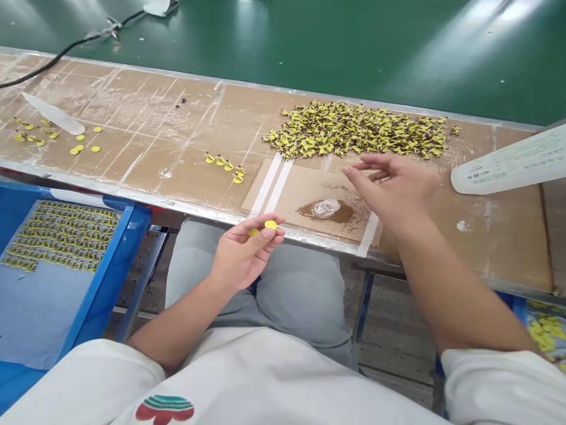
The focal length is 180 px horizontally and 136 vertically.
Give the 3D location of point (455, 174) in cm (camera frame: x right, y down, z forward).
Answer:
(30.1, -9.1, 40.6)

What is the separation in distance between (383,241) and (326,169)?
0.193 m

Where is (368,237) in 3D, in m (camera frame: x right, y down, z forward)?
(0.138, 0.055, 0.348)

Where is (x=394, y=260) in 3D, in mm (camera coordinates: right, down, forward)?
(175, 102, 348)

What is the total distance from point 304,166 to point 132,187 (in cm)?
34.3

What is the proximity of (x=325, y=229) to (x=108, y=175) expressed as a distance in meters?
0.441

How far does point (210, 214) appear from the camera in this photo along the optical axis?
316 millimetres

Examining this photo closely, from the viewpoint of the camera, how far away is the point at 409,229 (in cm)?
26.5

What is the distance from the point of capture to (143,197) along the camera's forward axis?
309 millimetres

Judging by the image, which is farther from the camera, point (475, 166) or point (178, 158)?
point (475, 166)

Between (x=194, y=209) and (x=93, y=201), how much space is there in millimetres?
343

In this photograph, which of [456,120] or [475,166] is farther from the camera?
[456,120]

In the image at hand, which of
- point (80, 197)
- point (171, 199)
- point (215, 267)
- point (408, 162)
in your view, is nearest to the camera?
point (215, 267)

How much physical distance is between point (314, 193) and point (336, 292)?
0.850ft

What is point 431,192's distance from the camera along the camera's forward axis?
0.865 feet

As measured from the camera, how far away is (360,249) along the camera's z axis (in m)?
0.344

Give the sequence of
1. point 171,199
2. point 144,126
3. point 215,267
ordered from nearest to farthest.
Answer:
point 215,267 < point 171,199 < point 144,126

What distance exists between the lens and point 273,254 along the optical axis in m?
0.418

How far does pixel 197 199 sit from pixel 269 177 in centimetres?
14.7

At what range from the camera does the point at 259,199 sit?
0.336 metres

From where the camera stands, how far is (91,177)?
0.297 m

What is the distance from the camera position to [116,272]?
0.408m

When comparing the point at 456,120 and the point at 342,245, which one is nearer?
the point at 342,245
